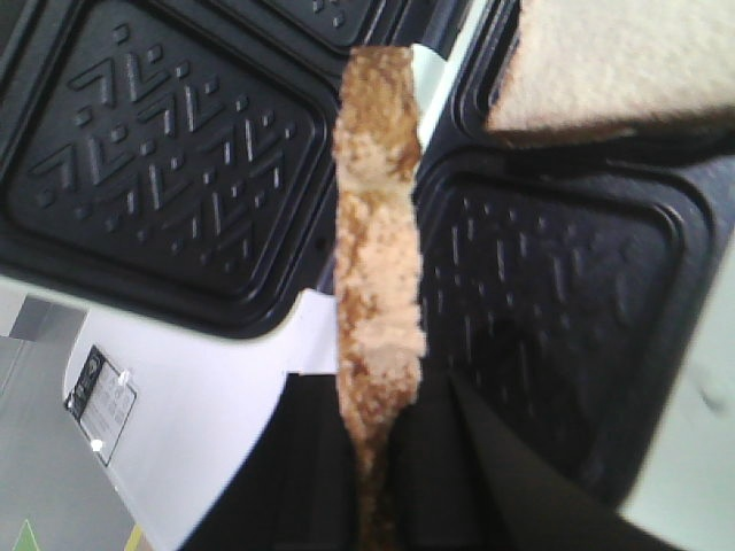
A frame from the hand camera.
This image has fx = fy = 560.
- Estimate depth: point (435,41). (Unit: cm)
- 28.3 centimeters
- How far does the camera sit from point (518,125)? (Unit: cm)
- 23.8 centimeters
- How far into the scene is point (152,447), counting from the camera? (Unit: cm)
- 45.7 centimeters
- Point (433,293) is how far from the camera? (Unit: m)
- 0.250 meters
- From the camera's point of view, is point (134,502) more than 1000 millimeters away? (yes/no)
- No
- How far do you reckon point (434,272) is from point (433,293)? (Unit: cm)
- 1.0 centimeters
